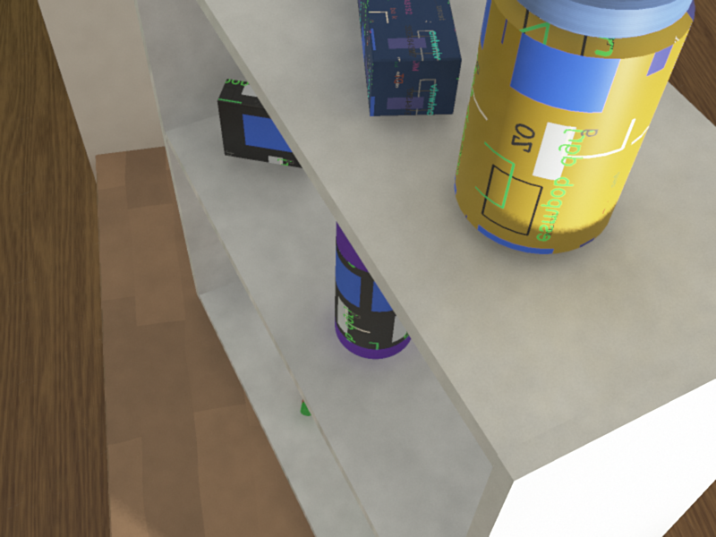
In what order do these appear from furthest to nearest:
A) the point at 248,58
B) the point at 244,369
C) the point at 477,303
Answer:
the point at 244,369 → the point at 248,58 → the point at 477,303

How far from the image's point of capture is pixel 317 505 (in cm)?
88.5

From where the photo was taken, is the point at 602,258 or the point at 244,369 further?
the point at 244,369

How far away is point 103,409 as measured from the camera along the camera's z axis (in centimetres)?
194.5

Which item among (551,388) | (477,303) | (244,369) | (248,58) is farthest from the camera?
(244,369)

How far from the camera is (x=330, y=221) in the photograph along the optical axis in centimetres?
75.5

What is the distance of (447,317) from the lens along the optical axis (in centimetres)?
37.0

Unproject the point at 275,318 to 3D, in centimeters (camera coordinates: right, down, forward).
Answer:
(-6.7, 4.0, 69.3)

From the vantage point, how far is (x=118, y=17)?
1.017 meters

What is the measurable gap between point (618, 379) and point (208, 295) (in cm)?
74.0

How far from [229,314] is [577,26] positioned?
0.777 m

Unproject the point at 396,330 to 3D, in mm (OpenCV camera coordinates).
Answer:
(29, 47, 646)

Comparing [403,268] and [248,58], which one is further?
[248,58]

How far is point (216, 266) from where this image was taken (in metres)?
1.008

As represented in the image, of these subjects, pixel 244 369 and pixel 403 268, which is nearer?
pixel 403 268

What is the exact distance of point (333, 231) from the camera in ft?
2.456

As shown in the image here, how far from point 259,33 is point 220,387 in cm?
57.3

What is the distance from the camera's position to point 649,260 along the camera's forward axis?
392mm

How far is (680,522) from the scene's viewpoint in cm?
182.9

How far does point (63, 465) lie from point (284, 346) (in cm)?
137.1

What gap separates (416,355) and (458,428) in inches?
2.70

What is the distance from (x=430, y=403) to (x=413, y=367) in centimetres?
3.3

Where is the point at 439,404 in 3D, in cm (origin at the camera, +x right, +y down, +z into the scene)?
(6.2, 10.4, 65.1)
